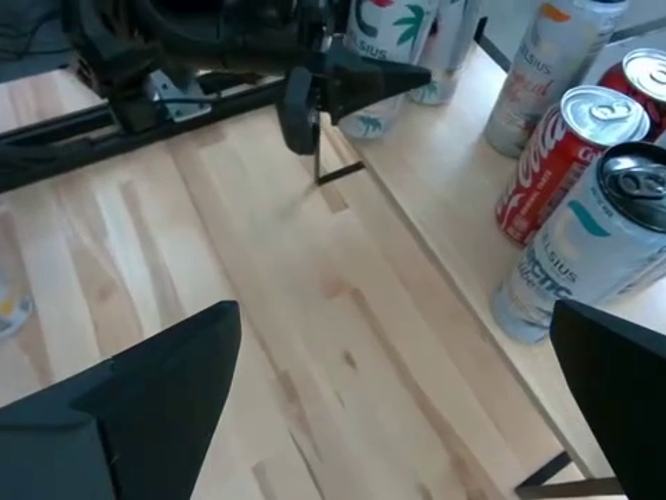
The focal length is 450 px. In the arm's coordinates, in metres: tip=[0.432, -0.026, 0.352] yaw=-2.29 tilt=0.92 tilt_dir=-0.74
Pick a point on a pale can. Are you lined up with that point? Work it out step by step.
Pale can: at (565, 40)
Going straight down, the gripper lands at: (363, 474)
Error right in the image: about 0.131 m
Error up in the image: about 0.248 m
Image right, in the arm's axes = (cos(yaw), sin(yaw)) = (cos(-2.29), sin(-2.29)) = (-0.659, -0.752)
Image up, in the arm's axes = (-sin(yaw), cos(yaw)) = (0.752, -0.659)
Move = error right * image right + error up * image up = 0.131 * (-0.659, -0.752) + 0.248 * (0.752, -0.659) = (0.100, -0.262) m
New position = tip + move = (0.432, -0.026) + (0.100, -0.262) = (0.532, -0.288) m
Distance to move = sqrt(0.100^2 + (-0.262)^2) = 0.280 m
Lined up (within 0.02 m)? 0.280 >= 0.02, so no
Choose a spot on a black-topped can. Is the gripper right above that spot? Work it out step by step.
Black-topped can: at (636, 206)
Going straight down, the gripper lands at: (363, 474)
Error right in the image: about 0.115 m
Error up in the image: about 0.084 m
Image right, in the arm's axes = (cos(yaw), sin(yaw)) = (cos(-2.29), sin(-2.29)) = (-0.659, -0.752)
Image up, in the arm's axes = (-sin(yaw), cos(yaw)) = (0.752, -0.659)
Move = error right * image right + error up * image up = 0.115 * (-0.659, -0.752) + 0.084 * (0.752, -0.659) = (-0.013, -0.142) m
New position = tip + move = (0.432, -0.026) + (-0.013, -0.142) = (0.419, -0.168) m
Distance to move = sqrt((-0.013)^2 + (-0.142)^2) = 0.143 m
Lined up (within 0.02 m)? 0.143 >= 0.02, so no
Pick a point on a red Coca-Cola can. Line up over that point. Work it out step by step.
Red Coca-Cola can: at (595, 120)
Going straight down, the gripper lands at: (363, 474)
Error right in the image: about 0.133 m
Error up in the image: about 0.171 m
Image right, in the arm's axes = (cos(yaw), sin(yaw)) = (cos(-2.29), sin(-2.29)) = (-0.659, -0.752)
Image up, in the arm's axes = (-sin(yaw), cos(yaw)) = (0.752, -0.659)
Move = error right * image right + error up * image up = 0.133 * (-0.659, -0.752) + 0.171 * (0.752, -0.659) = (0.041, -0.213) m
New position = tip + move = (0.432, -0.026) + (0.041, -0.213) = (0.473, -0.239) m
Distance to move = sqrt(0.041^2 + (-0.213)^2) = 0.217 m
Lined up to begin with (within 0.02 m)? 0.217 >= 0.02, so no
